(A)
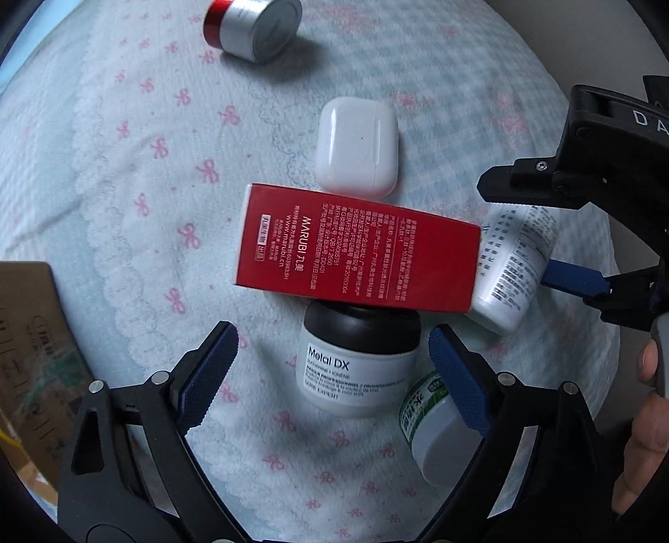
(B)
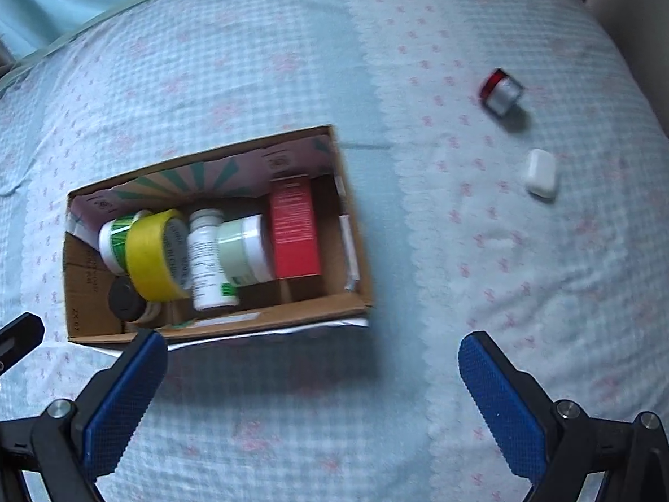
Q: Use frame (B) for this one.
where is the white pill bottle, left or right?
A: left
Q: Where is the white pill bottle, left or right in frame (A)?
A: right
